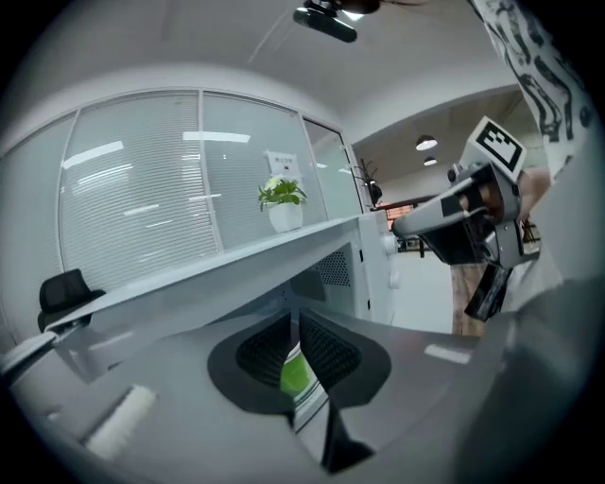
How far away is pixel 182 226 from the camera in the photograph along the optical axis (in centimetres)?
72.2

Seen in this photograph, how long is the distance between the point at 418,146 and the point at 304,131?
80.28 inches

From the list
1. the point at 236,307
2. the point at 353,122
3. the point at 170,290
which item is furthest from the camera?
the point at 353,122

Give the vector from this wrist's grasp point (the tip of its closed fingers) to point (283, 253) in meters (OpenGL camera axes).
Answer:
(-0.022, 0.041, -0.011)

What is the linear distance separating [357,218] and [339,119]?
2.95m

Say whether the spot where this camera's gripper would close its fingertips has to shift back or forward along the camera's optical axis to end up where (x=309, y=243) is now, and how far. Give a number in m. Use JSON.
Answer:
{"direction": "forward", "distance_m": 0.036}

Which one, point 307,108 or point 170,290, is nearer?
point 170,290

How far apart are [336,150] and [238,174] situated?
1.70 metres

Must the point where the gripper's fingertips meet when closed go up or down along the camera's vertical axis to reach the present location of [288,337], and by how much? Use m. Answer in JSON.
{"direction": "down", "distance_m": 0.021}

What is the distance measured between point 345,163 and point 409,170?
127.6 cm

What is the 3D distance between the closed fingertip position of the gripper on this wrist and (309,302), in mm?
230

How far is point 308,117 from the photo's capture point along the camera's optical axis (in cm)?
156.4

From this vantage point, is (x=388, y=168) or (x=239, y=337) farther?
(x=388, y=168)

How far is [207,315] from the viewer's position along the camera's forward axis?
0.07m

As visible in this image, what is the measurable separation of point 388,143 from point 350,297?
301.7 cm

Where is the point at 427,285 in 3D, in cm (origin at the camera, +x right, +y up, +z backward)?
(39.3, -14.1, -33.6)

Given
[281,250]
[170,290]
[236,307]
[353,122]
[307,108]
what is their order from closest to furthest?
[170,290] → [236,307] → [281,250] → [307,108] → [353,122]

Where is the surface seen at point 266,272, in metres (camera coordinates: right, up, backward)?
(-0.026, -0.026, -0.108)

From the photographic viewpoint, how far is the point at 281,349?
84 mm

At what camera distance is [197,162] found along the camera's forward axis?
2.563ft

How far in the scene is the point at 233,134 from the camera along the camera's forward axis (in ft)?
3.13

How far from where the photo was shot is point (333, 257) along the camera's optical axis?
24.5 cm

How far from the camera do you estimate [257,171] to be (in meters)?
1.08

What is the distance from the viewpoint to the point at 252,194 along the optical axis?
103.7cm

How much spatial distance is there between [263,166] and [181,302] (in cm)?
125.5

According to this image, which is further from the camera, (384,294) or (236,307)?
(384,294)

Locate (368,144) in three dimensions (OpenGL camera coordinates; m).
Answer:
(1.234, 1.695, -2.118)
